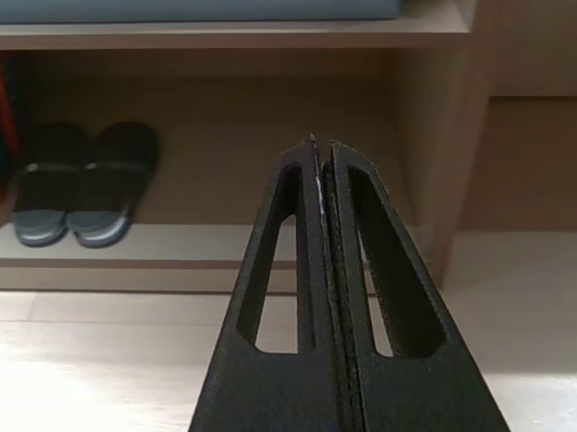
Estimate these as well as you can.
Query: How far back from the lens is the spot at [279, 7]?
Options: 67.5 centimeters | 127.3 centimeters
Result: 67.5 centimeters
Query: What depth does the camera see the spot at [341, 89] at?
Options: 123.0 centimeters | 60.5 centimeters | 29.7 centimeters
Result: 123.0 centimeters
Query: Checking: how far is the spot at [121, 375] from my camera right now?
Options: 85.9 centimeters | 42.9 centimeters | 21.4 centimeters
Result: 85.9 centimeters
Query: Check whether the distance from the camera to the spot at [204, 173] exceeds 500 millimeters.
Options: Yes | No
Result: Yes
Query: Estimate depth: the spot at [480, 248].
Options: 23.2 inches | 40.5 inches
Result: 40.5 inches
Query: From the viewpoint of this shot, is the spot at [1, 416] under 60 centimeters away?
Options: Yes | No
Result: No
